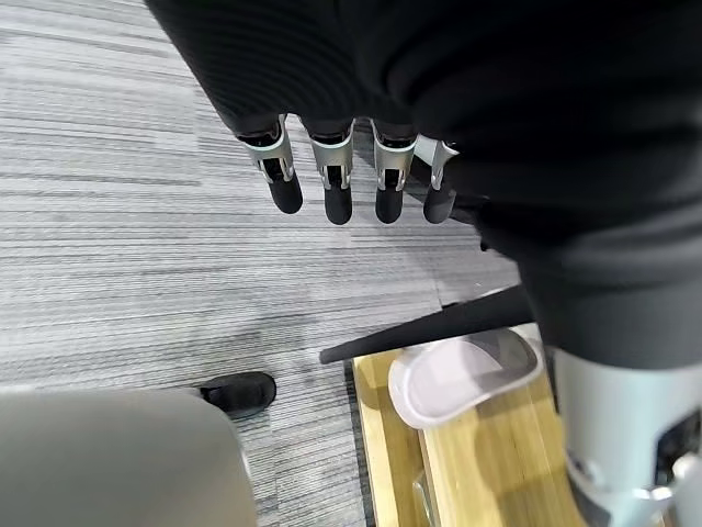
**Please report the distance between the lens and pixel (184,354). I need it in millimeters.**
Close to 550 millimeters.

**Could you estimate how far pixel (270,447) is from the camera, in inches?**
21.9 inches or so.

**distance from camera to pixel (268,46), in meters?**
Roughly 0.069 meters from the viewpoint.

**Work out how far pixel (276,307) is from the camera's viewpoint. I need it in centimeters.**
Looks like 62.0 centimeters.

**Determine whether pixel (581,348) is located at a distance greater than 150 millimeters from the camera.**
No.

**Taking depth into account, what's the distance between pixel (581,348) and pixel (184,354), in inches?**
Approximately 23.3 inches.

